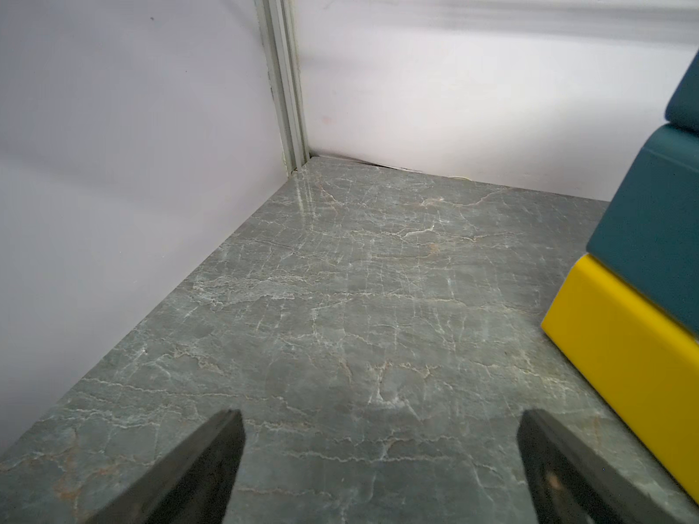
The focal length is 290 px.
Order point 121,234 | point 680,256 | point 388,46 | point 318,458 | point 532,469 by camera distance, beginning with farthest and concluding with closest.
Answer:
point 388,46 → point 121,234 → point 318,458 → point 680,256 → point 532,469

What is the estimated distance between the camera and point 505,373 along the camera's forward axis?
0.204 m

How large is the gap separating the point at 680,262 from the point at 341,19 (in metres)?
0.413

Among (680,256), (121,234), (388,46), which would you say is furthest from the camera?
(388,46)

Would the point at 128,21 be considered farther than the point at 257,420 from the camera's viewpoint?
Yes

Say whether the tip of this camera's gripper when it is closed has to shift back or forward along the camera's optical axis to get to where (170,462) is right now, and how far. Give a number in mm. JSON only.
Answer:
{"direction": "back", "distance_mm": 18}

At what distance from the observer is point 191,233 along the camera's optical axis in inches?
13.24

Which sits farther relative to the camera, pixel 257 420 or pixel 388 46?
pixel 388 46

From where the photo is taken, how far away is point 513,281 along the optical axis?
265mm

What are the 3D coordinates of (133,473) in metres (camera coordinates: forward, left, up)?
(0.183, 0.123, -0.114)

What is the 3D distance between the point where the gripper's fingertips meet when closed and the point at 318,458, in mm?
106

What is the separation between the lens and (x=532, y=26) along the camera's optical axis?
1.005 feet

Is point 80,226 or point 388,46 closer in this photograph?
point 80,226

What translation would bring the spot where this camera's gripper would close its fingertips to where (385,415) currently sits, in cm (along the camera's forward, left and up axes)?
(9.6, -1.6, -4.5)

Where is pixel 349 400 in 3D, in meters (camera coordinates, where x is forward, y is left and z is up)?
(0.200, -0.001, -0.087)

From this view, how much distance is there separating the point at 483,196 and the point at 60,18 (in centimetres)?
40.7

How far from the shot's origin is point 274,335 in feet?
0.794

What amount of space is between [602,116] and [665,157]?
0.286 m

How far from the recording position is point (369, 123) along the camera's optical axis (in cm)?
43.1

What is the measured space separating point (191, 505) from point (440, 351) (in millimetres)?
177

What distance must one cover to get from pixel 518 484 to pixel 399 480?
0.219ft

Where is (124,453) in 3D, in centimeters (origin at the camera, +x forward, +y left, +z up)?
(19.1, 13.4, -10.8)

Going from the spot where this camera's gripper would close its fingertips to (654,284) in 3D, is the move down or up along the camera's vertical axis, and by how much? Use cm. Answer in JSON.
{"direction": "up", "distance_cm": 3.9}

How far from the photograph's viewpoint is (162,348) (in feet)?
0.791

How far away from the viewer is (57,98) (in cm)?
21.7

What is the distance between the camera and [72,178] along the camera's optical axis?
233mm

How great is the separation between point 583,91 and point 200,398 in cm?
47.7
